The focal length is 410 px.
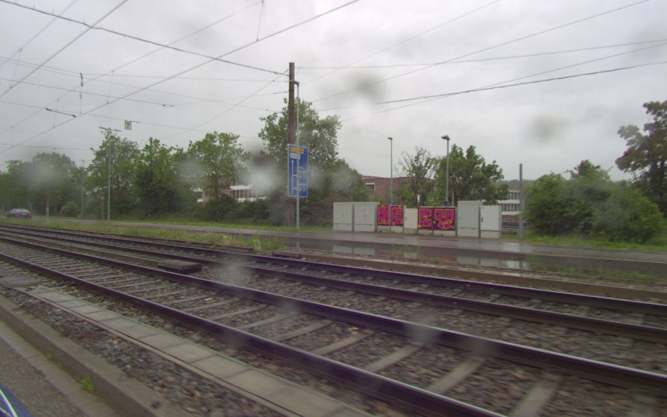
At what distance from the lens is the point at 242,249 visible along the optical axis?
1339cm

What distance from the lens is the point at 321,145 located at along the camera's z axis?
45.5m

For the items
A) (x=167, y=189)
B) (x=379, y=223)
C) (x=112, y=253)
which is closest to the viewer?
(x=112, y=253)

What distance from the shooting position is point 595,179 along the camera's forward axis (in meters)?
17.0

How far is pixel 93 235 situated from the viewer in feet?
73.1

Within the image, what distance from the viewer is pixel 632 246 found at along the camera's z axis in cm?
1328

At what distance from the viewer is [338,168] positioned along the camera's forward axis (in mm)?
56131

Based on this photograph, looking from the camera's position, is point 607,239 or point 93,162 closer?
point 607,239

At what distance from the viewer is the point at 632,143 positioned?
31.9m

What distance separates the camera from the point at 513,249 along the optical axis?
13876 millimetres

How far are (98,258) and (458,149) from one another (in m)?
33.3

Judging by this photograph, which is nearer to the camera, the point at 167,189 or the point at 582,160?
the point at 582,160

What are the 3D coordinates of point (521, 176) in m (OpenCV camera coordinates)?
(7.93, -1.30, 17.26)

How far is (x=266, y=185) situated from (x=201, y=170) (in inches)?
524

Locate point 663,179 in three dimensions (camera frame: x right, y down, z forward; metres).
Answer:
(23.58, -2.01, 29.37)

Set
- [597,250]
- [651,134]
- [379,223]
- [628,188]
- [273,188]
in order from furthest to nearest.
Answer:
[273,188], [651,134], [379,223], [628,188], [597,250]

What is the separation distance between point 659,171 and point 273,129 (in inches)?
1318

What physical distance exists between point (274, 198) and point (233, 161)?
774cm

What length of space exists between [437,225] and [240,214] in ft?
112

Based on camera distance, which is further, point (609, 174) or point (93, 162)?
point (93, 162)

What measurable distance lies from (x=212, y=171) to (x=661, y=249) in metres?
44.7

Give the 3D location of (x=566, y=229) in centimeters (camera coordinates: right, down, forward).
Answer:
(1068, 93, 1884)

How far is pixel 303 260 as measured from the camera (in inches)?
461
